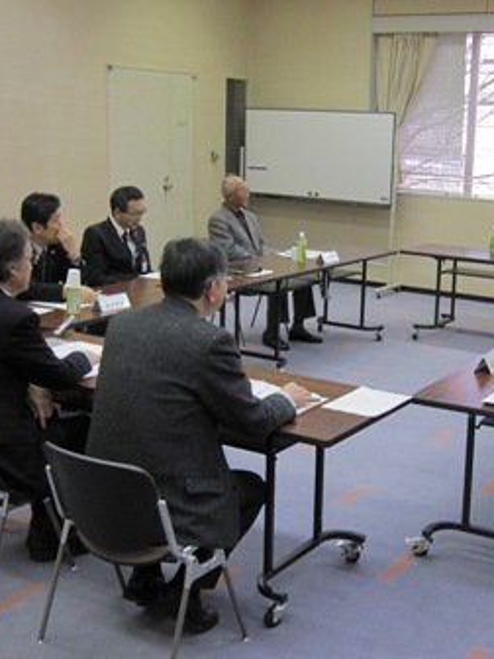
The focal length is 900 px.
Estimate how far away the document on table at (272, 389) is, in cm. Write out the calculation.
Opposite edges: (249, 382), (327, 400)
Actual span: about 25.6 cm
Apparent span = sqrt((327 - 249)^2 + (400 - 382)^2) = 80 px
Depth = focal length * actual span / apparent span = 900 * 25.6 / 80 = 288.0 cm
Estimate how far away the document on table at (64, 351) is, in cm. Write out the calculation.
Opposite edges: (46, 340), (102, 349)
Actual span: about 21.7 cm
Apparent span = sqrt((102 - 46)^2 + (349 - 340)^2) = 57 px
Depth = focal length * actual span / apparent span = 900 * 21.7 / 57 = 342.6 cm
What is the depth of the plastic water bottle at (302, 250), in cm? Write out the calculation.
Opposite edges: (302, 231), (300, 265)
Actual span: about 23.2 cm
Apparent span = sqrt((302 - 300)^2 + (265 - 231)^2) = 34 px
Depth = focal length * actual span / apparent span = 900 * 23.2 / 34 = 614.1 cm
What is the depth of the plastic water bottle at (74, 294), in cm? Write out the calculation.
Opposite edges: (73, 268), (73, 315)
Actual span: about 21.0 cm
Apparent span = 315 - 268 = 47 px
Depth = focal length * actual span / apparent span = 900 * 21.0 / 47 = 402.1 cm
